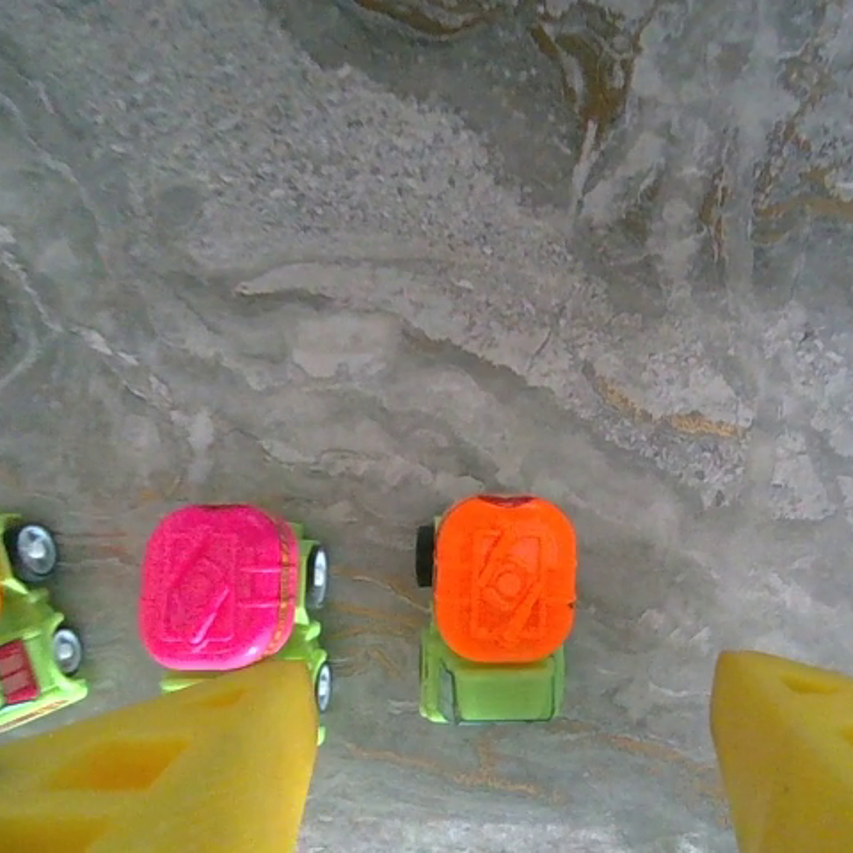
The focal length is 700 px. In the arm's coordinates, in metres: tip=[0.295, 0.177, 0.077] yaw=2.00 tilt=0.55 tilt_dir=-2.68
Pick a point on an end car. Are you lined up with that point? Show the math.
End car: at (500, 596)
Spot straight below the gripper: (517, 648)
Offset right in the image ≈ -0.003 m
Offset up in the image ≈ 0.009 m
Image right, in the arm's axes = (cos(yaw), sin(yaw)) = (cos(2.00), sin(2.00)) = (-0.416, 0.909)
Image up, in the arm's axes = (-sin(yaw), cos(yaw)) = (-0.909, -0.416)
Move = offset right × image right + offset up × image up = -0.003 × (-0.416, 0.909) + 0.009 × (-0.909, -0.416) = (-0.007, -0.006) m
New position = tip + move = (0.295, 0.177) + (-0.007, -0.006) = (0.288, 0.171) m
Distance to move = √((-0.007)² + (-0.006)²) = 0.009 m
Lined up (within 0.02 m)? 0.009 < 0.02, so yes
